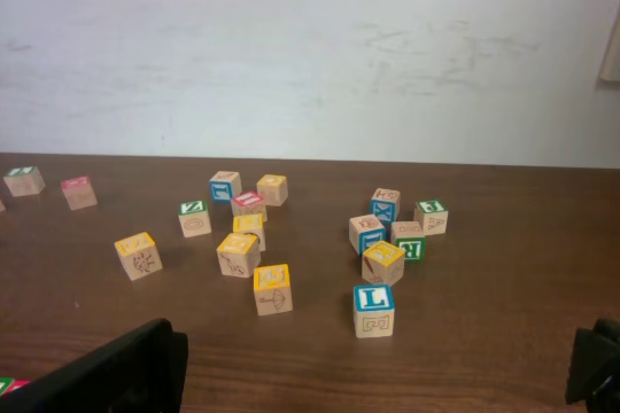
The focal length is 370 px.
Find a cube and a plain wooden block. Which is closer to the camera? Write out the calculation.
Cube: pixel (373, 296), depth ≈ 31.0 cm
Plain wooden block: pixel (273, 182), depth ≈ 50.0 cm
Compare the depths: 31.0 < 50.0
Answer: cube
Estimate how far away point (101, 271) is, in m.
0.38
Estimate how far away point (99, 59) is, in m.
0.57
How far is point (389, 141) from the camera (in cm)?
62.7
